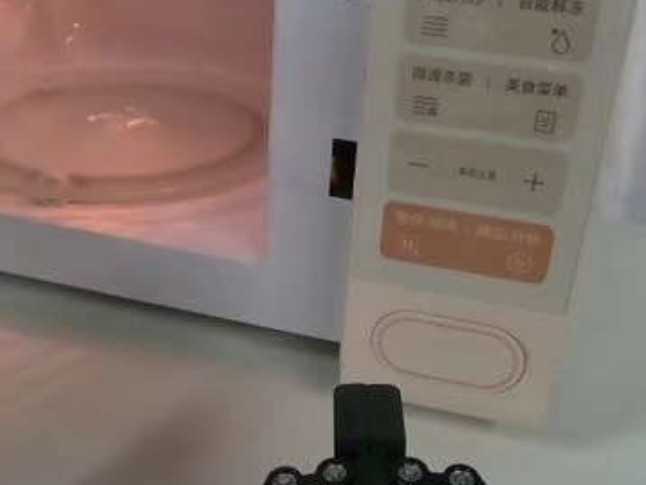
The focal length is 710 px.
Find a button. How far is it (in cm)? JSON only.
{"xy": [442, 350], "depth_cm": 26.3}
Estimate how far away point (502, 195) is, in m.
0.237
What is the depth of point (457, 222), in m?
0.244
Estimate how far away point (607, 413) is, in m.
0.301
